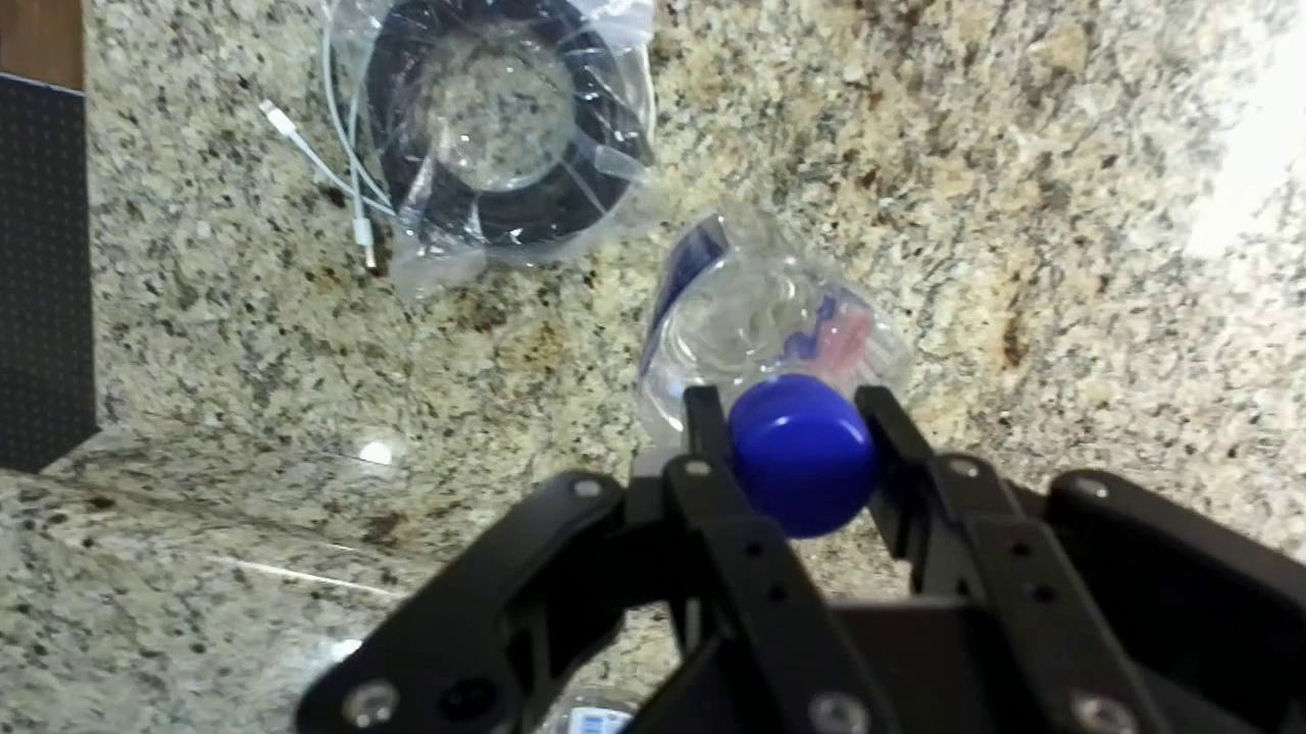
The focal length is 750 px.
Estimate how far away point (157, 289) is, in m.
0.416
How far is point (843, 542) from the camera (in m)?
0.475
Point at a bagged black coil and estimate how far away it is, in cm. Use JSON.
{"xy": [500, 220], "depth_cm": 37.1}
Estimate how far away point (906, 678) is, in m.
0.085
